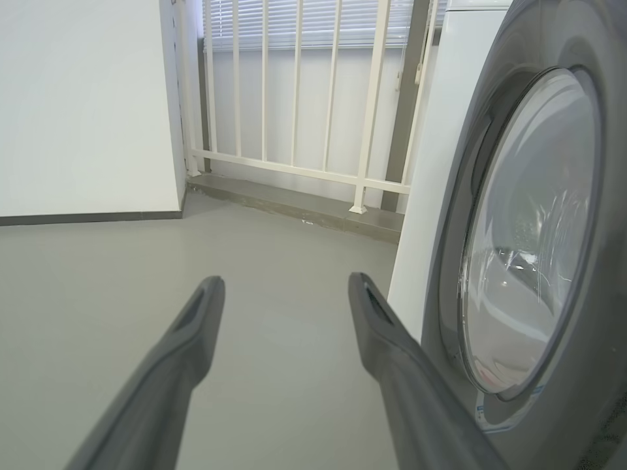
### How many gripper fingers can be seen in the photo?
There are two gripper fingers.

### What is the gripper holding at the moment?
Nothing

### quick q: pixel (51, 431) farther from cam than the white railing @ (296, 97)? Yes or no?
no

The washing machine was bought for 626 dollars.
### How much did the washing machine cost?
626 dollars

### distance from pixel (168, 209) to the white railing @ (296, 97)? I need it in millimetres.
Straight line: 778 millimetres.

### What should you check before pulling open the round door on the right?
That the cycle has finished

